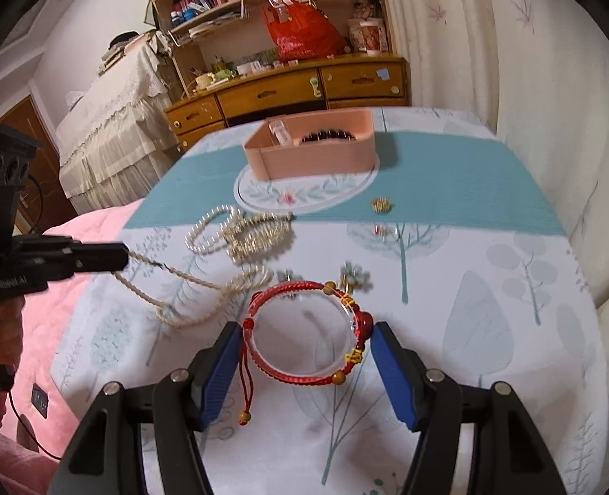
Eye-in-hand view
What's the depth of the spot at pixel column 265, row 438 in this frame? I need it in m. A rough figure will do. 0.13
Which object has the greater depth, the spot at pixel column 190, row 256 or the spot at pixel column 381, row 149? spot at pixel column 381, row 149
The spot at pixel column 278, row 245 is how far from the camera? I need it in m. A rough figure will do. 0.24
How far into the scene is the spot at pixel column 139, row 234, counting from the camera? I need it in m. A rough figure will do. 0.34
